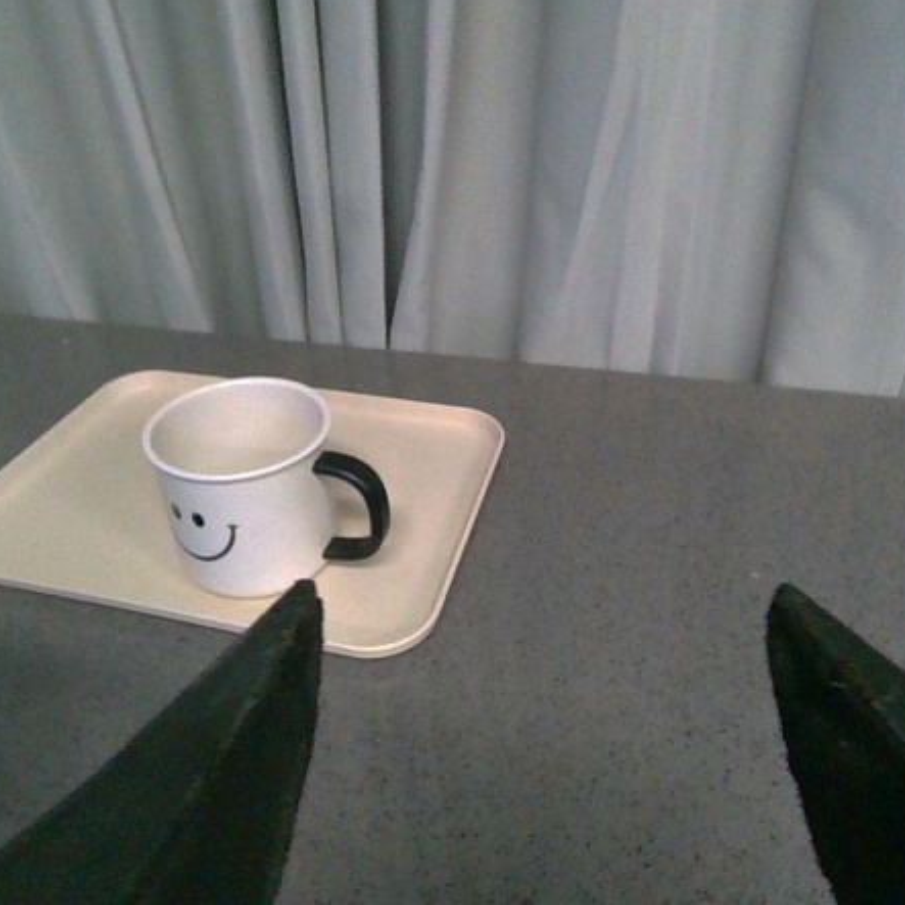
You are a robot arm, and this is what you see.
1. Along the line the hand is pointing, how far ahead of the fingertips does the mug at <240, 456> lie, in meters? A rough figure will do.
Estimated 0.32 meters.
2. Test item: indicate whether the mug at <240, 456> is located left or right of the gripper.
It's left for the mug at <240, 456>.
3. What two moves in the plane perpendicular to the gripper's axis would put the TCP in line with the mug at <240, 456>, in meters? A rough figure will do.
It's 0.15 meters to the left and 0.18 meters down.
